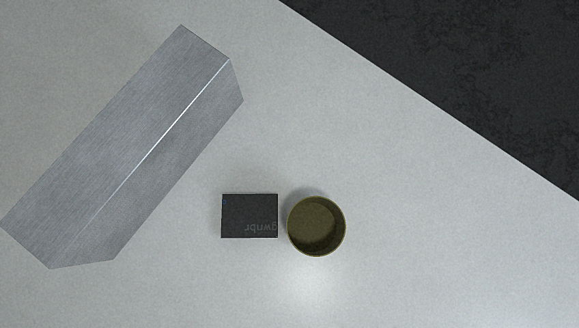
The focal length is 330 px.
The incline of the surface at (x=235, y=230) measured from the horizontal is 0 degrees.
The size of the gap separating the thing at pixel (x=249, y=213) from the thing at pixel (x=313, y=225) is 0.4 in.
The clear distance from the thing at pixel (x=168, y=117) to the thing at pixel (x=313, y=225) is 5.3 in.
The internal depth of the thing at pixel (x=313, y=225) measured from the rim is 2.4 in.
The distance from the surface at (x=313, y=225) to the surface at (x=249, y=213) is 3.1 in.
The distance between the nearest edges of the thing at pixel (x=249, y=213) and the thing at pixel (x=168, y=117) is 2.2 in.
